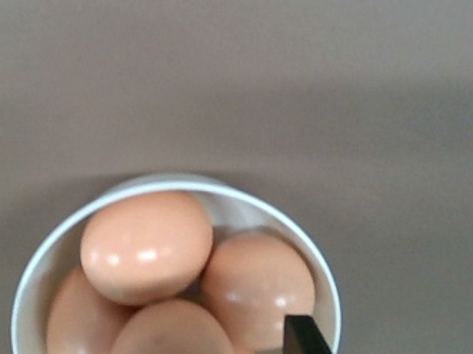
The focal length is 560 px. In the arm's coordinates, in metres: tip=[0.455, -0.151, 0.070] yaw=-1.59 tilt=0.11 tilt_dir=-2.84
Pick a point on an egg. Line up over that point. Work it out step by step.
Egg: pixel (147, 243)
Where the gripper would land: (127, 283)
Offset right in the image ≈ 0.008 m
Offset up in the image ≈ 0.013 m
Image right, in the arm's axes = (cos(yaw), sin(yaw)) = (cos(-1.59), sin(-1.59)) = (-0.019, -1.000)
Image up, in the arm's axes = (-sin(yaw), cos(yaw)) = (1.000, -0.019)
Move = offset right × image right + offset up × image up = 0.008 × (-0.019, -1.000) + 0.013 × (1.000, -0.019) = (0.013, -0.008) m
Goal = tip + move = (0.455, -0.151) + (0.013, -0.008) = (0.468, -0.159) m
Length of the move = √(0.013² + (-0.008)²) = 0.015 m
Lined up to begin with (within 0.02 m)? 0.015 < 0.02, so yes
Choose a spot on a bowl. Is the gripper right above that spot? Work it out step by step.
Bowl: pixel (236, 211)
Where the gripper would land: (127, 283)
Offset right in the image ≈ 0.043 m
Offset up in the image ≈ 0.013 m
Image right, in the arm's axes = (cos(yaw), sin(yaw)) = (cos(-1.59), sin(-1.59)) = (-0.019, -1.000)
Image up, in the arm's axes = (-sin(yaw), cos(yaw)) = (1.000, -0.019)
Move = offset right × image right + offset up × image up = 0.043 × (-0.019, -1.000) + 0.013 × (1.000, -0.019) = (0.012, -0.043) m
Goal = tip + move = (0.455, -0.151) + (0.012, -0.043) = (0.467, -0.194) m
Length of the move = √(0.012² + (-0.043)²) = 0.045 m
Lined up (within 0.02 m)? 0.045 ≥ 0.02, so no
